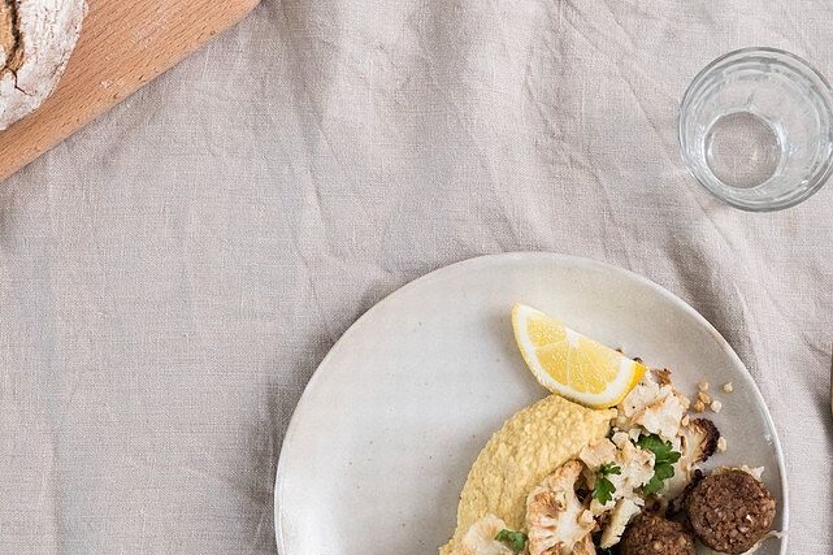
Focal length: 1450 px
Q: what is distance of the lemon wedge located at (572, 360) to the camera
Tell me briefly.
A: 25.4 inches from the camera.
Q: Would the roasted cauliflower floret located at (560, 527) be more than 10 inches from the camera in this shot? Reply YES or NO.
A: YES.
Q: depth of pixel (663, 524)
Tell me briefly.
A: 24.7 inches.
Q: what depth is pixel (169, 155) at
Tell me briefly.
A: Its depth is about 27.3 inches.
Q: Checking: how far is the glass tumbler at table edge located at (759, 129) from my camera right now? Tell me briefly.
A: Somewhere near 27.4 inches.
Q: Please estimate how far the glass tumbler at table edge located at (759, 129) lies from the lemon wedge located at (572, 360). Tell me briefly.
A: My estimate is 5.8 inches.
